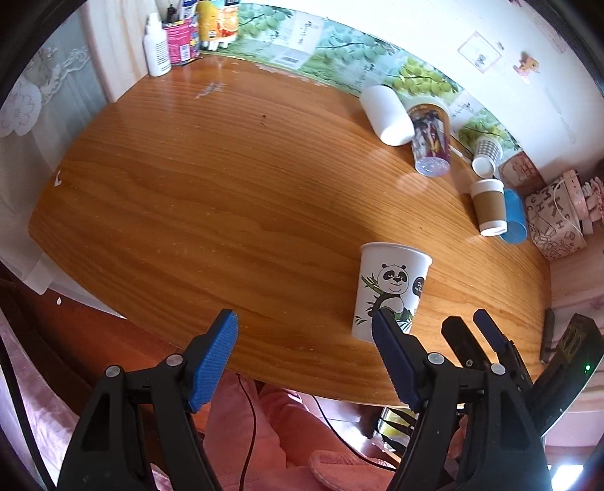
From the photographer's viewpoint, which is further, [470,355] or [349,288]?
[349,288]

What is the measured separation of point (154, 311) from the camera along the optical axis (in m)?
0.18

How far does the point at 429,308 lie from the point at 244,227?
23.7cm

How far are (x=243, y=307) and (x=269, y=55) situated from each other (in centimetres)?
45.2

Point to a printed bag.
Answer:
(555,223)

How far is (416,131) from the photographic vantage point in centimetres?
28.1

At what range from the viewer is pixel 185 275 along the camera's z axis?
202 millimetres

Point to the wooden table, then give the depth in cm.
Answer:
(227, 211), 22.8 cm

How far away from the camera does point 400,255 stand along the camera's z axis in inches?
7.22

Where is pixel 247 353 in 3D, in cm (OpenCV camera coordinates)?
(-5.1, 9.3, 19.6)

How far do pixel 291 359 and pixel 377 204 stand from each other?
204 millimetres

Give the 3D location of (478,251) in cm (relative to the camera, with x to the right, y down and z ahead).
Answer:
(29.2, -0.2, 30.4)

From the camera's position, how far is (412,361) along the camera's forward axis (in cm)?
7.3

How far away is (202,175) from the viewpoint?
23.3 centimetres

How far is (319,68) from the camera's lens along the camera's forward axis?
0.34 metres

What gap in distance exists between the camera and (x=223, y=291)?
0.679ft

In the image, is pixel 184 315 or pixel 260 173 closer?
pixel 184 315

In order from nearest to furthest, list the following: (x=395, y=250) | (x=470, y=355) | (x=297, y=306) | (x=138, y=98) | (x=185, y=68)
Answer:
(x=470, y=355), (x=395, y=250), (x=297, y=306), (x=138, y=98), (x=185, y=68)

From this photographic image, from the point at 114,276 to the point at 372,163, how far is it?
13.54 inches
